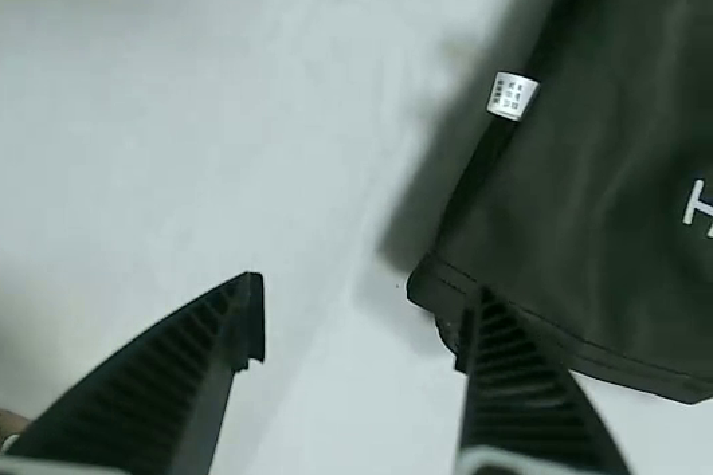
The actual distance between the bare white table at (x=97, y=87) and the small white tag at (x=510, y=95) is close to 6 inches.
